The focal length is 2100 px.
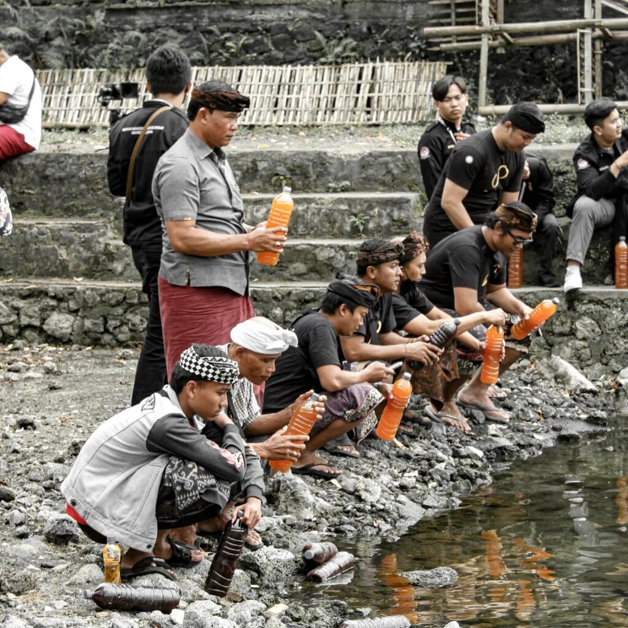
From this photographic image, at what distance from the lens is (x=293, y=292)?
1884 cm

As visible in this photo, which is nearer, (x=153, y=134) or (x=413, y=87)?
(x=153, y=134)

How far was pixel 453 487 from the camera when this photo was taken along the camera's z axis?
12618mm

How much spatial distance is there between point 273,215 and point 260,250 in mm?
325

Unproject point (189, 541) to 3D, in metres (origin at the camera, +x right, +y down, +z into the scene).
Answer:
(-0.55, 1.01, 9.37)

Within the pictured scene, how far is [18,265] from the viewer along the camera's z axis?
20772 millimetres

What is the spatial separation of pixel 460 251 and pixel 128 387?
10.0 ft

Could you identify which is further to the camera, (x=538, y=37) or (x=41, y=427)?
(x=538, y=37)

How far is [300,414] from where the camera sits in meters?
10.2

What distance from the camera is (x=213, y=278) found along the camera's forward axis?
10.6 m

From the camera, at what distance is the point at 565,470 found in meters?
13.5

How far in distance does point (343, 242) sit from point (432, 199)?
3.85 metres

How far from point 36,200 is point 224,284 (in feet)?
37.6

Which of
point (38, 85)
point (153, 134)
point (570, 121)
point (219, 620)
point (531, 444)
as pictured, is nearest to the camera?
point (219, 620)

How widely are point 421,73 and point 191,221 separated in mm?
16731

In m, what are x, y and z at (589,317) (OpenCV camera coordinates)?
(2.38, 0.03, 18.19)

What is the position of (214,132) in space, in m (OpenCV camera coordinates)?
(-0.50, -0.91, 10.48)

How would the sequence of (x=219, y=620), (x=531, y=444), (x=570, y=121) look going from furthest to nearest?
(x=570, y=121) → (x=531, y=444) → (x=219, y=620)

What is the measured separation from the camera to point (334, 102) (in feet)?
88.3

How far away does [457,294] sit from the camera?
14135 millimetres

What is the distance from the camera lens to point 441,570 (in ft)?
31.7

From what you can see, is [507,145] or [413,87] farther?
[413,87]

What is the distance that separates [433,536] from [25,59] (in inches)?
793
